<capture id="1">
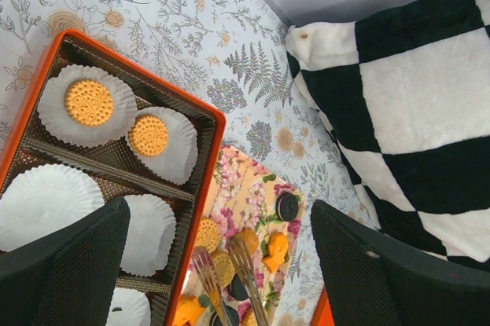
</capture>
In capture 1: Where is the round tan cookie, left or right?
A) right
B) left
B) left

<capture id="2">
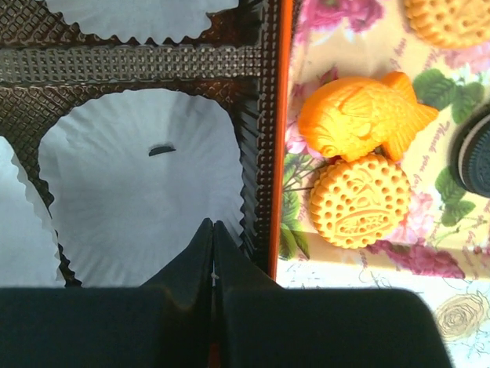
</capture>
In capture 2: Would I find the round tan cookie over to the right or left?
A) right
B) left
A) right

